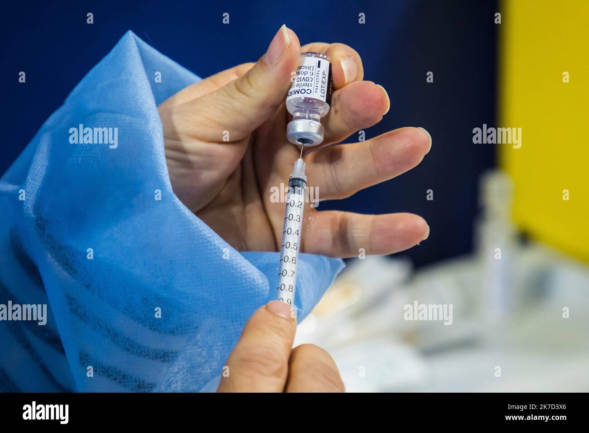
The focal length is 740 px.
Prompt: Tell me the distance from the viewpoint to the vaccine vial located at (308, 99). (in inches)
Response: 11.2 in

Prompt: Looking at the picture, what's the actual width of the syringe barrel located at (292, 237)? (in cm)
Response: 0.7 cm

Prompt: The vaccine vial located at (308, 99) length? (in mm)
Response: 36 mm

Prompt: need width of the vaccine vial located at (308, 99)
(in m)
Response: 0.017 m

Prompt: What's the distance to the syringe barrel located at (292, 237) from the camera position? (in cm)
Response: 28.1 cm

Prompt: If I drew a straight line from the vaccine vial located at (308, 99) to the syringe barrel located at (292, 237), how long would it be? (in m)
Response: 0.053 m

